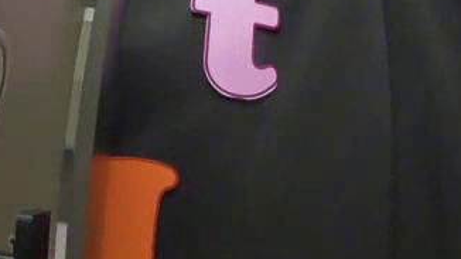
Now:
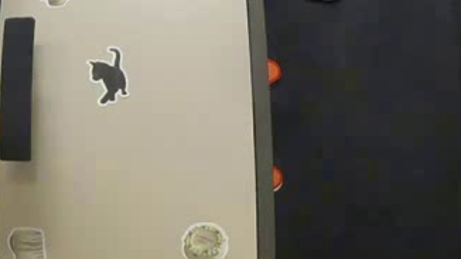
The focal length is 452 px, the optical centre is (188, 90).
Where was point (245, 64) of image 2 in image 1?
hidden
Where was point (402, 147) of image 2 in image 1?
out of view
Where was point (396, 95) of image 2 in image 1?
[307, 214]
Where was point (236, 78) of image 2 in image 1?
hidden
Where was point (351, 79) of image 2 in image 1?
[256, 194]
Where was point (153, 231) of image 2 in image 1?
out of view
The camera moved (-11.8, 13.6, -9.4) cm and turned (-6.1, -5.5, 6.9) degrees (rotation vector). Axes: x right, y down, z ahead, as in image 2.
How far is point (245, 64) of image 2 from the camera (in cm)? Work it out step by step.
In image 1: hidden, so can't triangulate
Estimated depth ≈ 43.2 cm
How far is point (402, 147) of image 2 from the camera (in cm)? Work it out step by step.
In image 1: out of view, so can't triangulate
Estimated depth ≈ 88.4 cm
